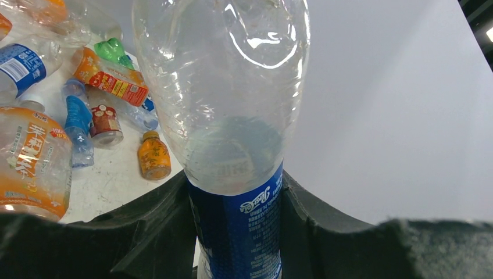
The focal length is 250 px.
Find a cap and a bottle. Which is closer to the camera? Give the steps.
Cap: at (153, 133), depth ~ 63.0 cm
Bottle: at (154, 161), depth ~ 57.1 cm
Depths: 57.1 < 63.0
Closer to the camera: bottle
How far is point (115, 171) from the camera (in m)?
0.51
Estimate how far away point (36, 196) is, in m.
0.28
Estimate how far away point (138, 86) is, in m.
0.53
